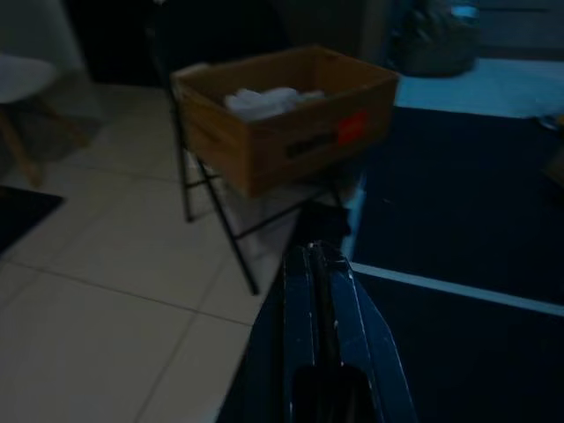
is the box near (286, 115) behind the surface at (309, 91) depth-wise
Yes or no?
no

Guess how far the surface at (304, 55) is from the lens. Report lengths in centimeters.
99.1 cm

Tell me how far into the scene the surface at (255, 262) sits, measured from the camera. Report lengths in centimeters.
112.0 cm

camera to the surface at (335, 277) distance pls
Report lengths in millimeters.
83 mm

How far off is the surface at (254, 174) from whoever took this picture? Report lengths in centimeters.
70.6 cm

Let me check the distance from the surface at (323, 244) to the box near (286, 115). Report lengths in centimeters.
60.9 cm

